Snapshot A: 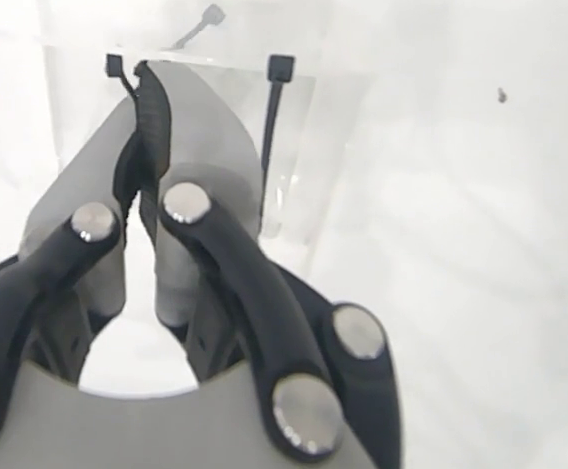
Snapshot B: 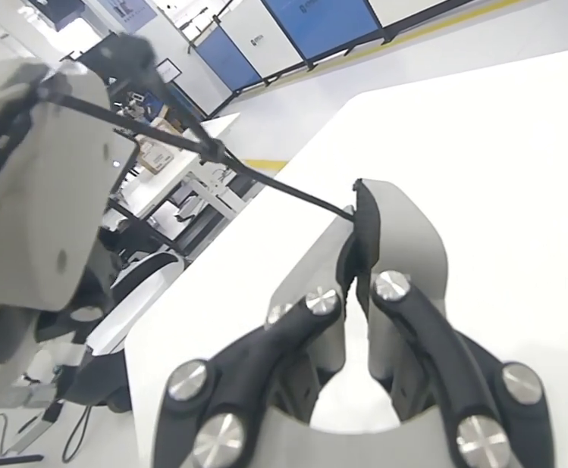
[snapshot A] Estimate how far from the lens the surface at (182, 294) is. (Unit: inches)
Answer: The depth is 3.7in.
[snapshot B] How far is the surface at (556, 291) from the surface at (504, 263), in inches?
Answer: Approximately 1.7in.
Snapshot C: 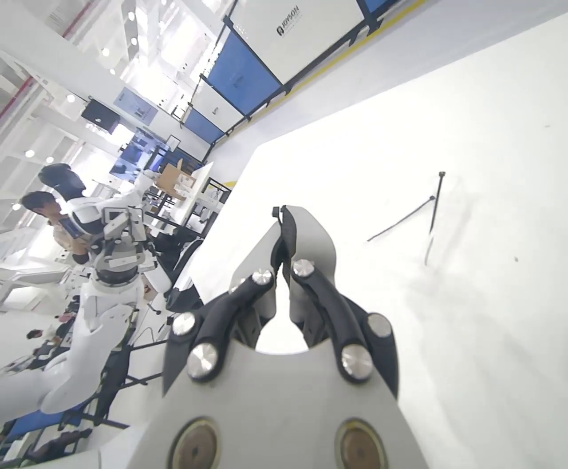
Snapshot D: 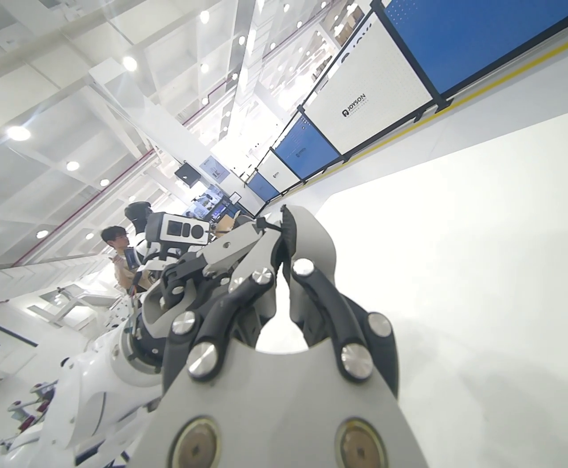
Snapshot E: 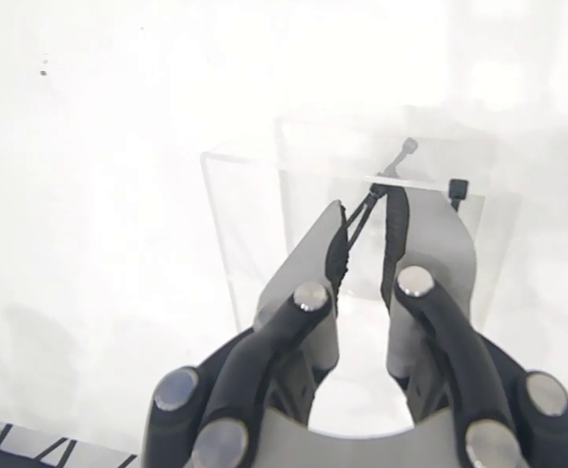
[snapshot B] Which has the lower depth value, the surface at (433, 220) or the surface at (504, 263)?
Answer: The surface at (504, 263).
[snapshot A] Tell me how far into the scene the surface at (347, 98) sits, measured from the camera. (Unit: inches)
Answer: About 5.1in from the camera.
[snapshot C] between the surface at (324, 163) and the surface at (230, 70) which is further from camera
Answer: The surface at (230, 70) sits farther back.
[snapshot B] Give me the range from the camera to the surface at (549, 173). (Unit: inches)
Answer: The depth is 8.9in.
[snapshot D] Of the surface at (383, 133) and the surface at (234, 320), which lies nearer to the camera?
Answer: Closer: the surface at (234, 320)
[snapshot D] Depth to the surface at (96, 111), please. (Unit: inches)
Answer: Roughly 126.0in from the viewpoint.
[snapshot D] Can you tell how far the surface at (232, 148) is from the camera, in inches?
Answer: 230.7in or so.
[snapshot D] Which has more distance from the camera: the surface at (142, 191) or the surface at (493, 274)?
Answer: The surface at (142, 191) is the farther one.
